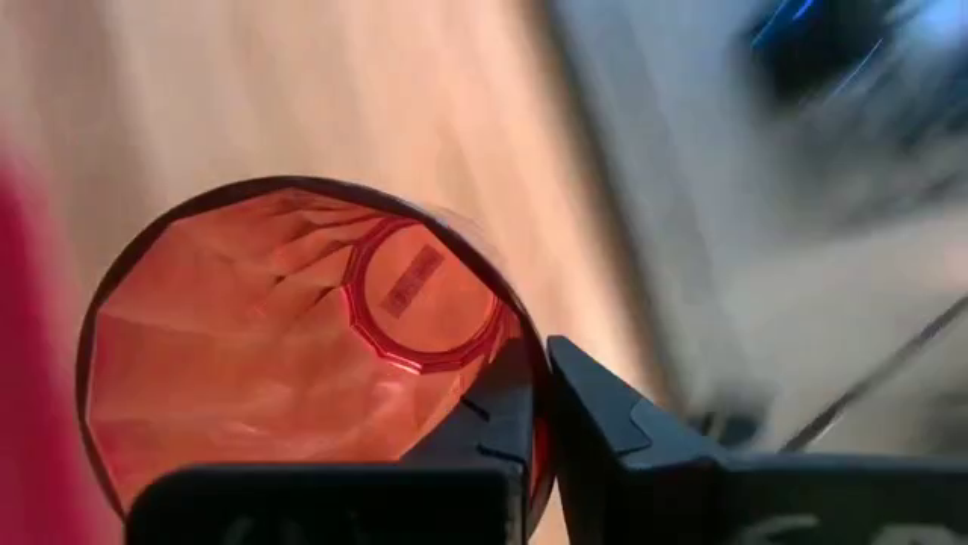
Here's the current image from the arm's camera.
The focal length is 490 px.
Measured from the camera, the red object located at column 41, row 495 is 205 mm away.
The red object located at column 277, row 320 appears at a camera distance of 138 mm.
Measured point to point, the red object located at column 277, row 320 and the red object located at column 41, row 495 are 167 mm apart.
